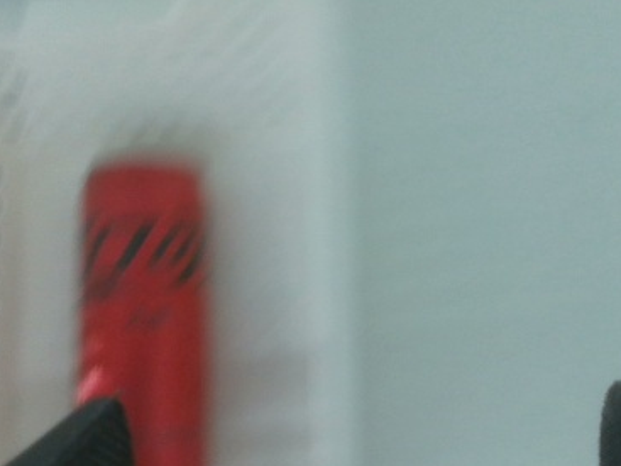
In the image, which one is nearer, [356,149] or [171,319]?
[171,319]

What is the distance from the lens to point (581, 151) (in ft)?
1.237

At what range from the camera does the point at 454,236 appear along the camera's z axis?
1.226 ft

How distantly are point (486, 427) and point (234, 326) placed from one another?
0.416 feet

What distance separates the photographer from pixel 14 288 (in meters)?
0.372

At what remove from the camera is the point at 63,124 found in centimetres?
36.7

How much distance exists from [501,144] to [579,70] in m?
0.056

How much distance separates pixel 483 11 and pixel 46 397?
290 mm

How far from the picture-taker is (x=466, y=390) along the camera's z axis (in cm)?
35.4

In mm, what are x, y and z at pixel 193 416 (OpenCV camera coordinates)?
(-44, 69, 291)

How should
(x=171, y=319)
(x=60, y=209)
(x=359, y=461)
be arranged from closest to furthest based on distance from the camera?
(x=171, y=319) < (x=359, y=461) < (x=60, y=209)

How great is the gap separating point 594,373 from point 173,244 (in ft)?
0.658

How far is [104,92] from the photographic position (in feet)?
1.210

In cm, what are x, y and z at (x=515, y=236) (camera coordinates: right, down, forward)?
(10.0, 0.2, 37.0)

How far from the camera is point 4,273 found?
1.207 feet

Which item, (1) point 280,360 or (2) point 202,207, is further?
(1) point 280,360

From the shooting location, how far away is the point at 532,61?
1.286 ft

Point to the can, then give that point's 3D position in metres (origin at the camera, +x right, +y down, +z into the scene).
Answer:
(148,343), at (-0.060, 0.041, 0.287)
